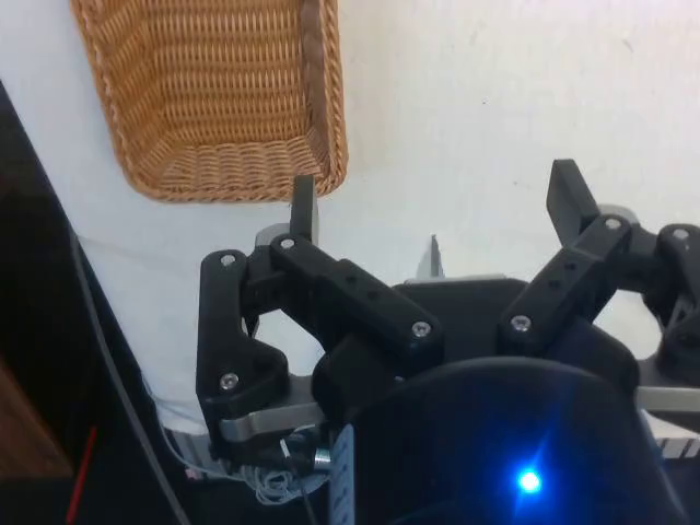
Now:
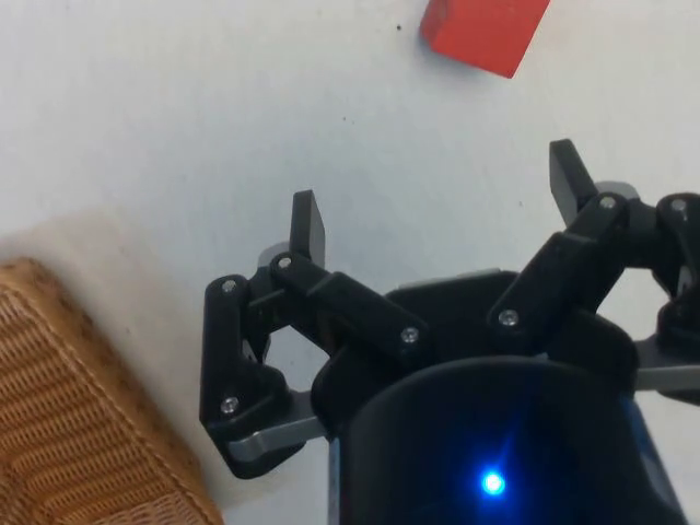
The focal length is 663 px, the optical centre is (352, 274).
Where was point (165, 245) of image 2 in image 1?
out of view
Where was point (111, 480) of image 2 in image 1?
[240, 107]
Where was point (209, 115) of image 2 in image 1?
out of view
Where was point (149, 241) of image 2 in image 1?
out of view
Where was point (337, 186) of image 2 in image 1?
out of view
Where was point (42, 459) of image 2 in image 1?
[188, 61]
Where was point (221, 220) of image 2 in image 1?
out of view
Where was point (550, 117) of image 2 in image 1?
out of view
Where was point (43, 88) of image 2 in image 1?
out of view
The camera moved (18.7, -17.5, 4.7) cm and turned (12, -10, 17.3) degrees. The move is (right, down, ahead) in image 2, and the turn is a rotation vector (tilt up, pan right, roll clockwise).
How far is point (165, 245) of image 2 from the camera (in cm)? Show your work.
In image 1: out of view, so can't triangulate
Depth ≈ 46.2 cm
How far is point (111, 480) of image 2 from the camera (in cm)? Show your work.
In image 1: (240, 107)
Lens distortion: small
Corrected for the turn = (240, 107) rotated by (-12, 10, -17.3) degrees = (335, 271)
Shift in x = 335 - 111 = 224 px
Pixels from centre = 335 - 352 = -17 px
Depth = (focal length * move right - pixels from centre * move ahead) / shift = (663 * 18.7 - (-17) * 4.7) / 224 = (12398.1 - (-79.9)) / 224 = 12478 / 224 = 55.7 cm
